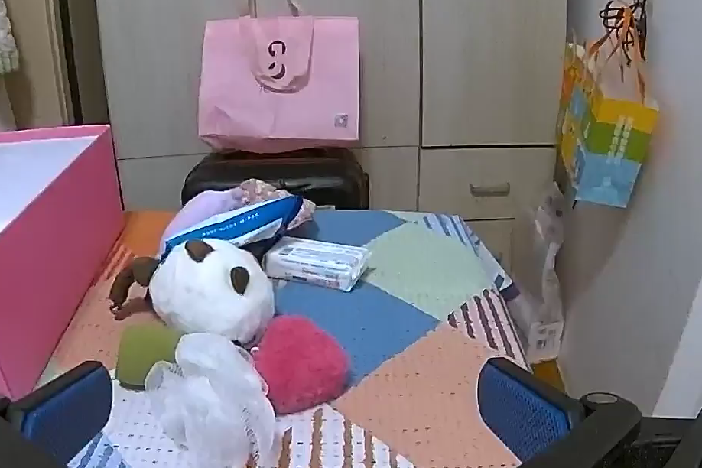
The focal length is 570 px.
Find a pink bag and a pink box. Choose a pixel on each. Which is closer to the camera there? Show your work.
Pink bag: pixel (278, 80), depth ≈ 108.4 cm
Pink box: pixel (2, 256), depth ≈ 32.3 cm
Compare the depths: 32.3 < 108.4
Closer: pink box
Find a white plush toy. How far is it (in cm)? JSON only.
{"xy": [206, 284], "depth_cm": 35.8}
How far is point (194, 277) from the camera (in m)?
0.361
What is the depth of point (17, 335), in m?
0.340
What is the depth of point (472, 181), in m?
1.294
